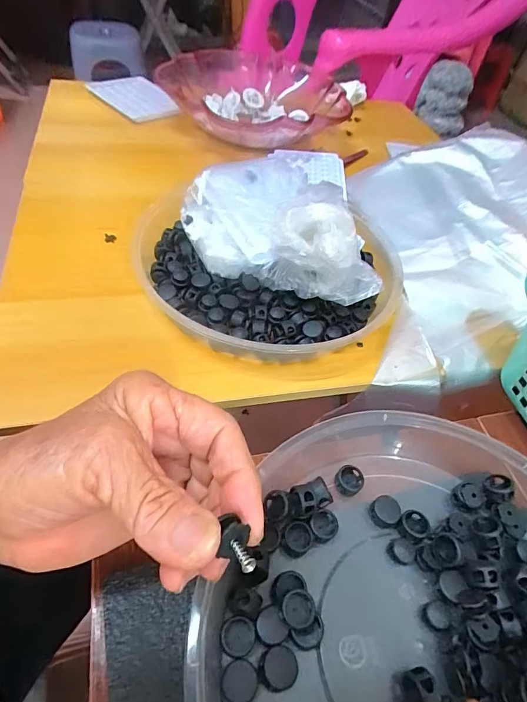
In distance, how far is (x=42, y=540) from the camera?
0.509ft

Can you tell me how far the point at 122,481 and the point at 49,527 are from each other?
35 mm

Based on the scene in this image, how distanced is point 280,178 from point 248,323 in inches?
6.01

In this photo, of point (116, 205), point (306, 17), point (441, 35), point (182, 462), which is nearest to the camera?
point (182, 462)

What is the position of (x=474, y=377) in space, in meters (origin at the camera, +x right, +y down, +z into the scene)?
(0.183, 0.023, 0.351)

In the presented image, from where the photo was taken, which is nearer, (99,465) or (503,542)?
(99,465)

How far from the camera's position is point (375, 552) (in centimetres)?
24.2

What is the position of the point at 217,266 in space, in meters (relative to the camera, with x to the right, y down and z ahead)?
(-0.040, -0.073, 0.350)

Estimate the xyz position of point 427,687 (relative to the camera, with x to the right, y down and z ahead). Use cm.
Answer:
(7.7, 15.8, 18.9)

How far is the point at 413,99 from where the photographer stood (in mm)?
1010

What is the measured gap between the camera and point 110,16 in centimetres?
151.7

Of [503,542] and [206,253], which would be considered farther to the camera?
[206,253]

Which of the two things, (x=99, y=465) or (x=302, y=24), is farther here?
(x=302, y=24)

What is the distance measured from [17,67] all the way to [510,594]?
2266mm

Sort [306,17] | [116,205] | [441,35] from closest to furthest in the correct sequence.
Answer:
[116,205] < [441,35] < [306,17]

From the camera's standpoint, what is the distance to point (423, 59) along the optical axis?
926 millimetres

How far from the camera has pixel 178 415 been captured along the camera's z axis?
167 mm

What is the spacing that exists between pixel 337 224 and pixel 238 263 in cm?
8.7

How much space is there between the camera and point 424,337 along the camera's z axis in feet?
1.160

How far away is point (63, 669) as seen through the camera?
1.335 ft

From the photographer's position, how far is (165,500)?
0.482 feet

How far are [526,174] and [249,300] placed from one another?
37.3 centimetres

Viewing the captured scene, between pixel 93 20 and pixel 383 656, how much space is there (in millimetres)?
2108
